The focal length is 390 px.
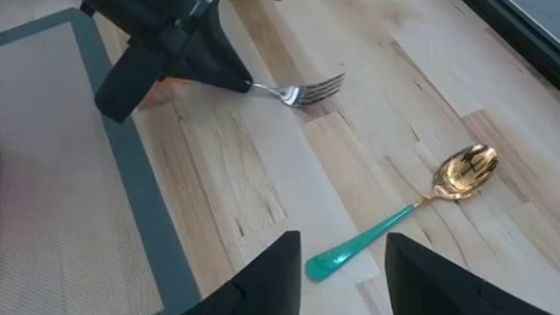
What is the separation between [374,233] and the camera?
0.279 m

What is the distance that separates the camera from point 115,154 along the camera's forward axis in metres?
0.353

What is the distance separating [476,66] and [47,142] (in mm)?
403

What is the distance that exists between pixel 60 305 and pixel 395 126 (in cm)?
29.3

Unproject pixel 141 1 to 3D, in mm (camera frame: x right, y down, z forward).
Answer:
(-97, -109, 287)

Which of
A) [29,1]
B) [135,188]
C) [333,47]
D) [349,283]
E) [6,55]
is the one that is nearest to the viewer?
[349,283]

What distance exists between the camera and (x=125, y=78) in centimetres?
28.7

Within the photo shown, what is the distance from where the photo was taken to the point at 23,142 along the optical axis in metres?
0.376

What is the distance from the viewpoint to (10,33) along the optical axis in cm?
47.1

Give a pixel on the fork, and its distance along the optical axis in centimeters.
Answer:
(305,89), 36.6 centimeters

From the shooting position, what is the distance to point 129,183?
13.16 inches

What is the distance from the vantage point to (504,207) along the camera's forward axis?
10.89 inches

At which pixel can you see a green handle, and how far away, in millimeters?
(341,254), 273 millimeters

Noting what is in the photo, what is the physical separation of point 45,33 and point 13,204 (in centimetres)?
22.3

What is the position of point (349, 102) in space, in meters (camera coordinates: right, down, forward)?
(0.063, -0.049, 0.351)

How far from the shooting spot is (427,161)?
1.007ft

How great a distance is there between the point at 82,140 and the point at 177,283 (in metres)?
0.173

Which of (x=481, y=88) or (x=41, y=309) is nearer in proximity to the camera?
(x=41, y=309)

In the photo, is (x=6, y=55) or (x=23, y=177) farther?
(x=6, y=55)
